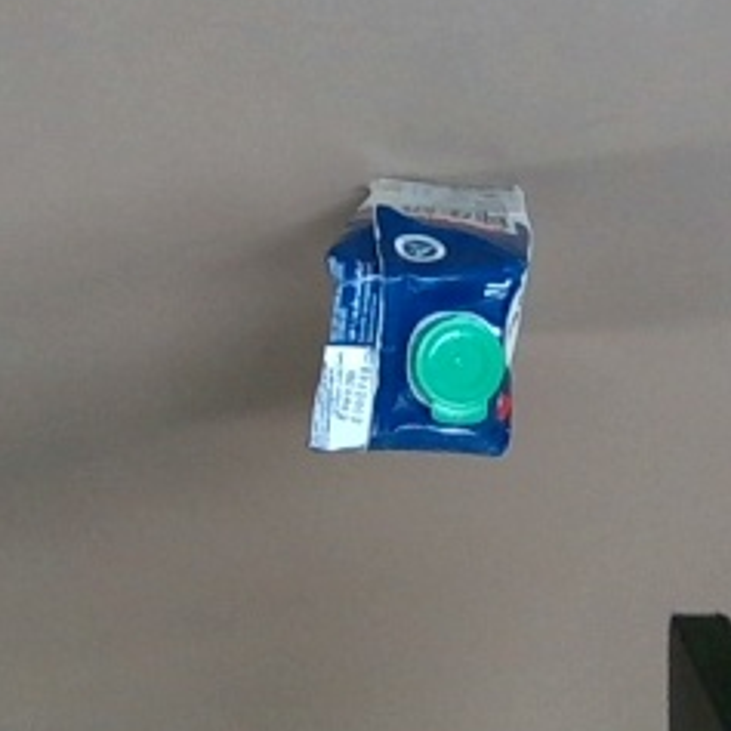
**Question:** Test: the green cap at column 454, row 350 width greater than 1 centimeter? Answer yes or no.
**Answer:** yes

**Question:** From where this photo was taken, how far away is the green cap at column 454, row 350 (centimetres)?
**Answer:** 39.4 centimeters

